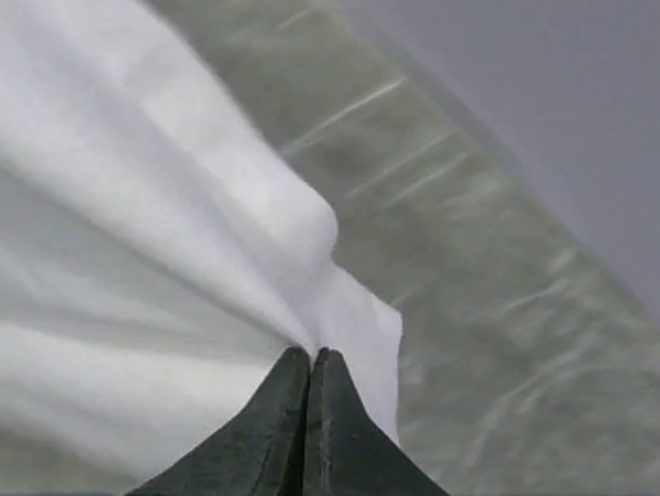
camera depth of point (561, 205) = 48 centimetres
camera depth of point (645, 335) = 50 centimetres
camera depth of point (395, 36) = 46 centimetres
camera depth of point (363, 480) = 8 centimetres
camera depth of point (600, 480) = 47 centimetres
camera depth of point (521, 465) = 45 centimetres
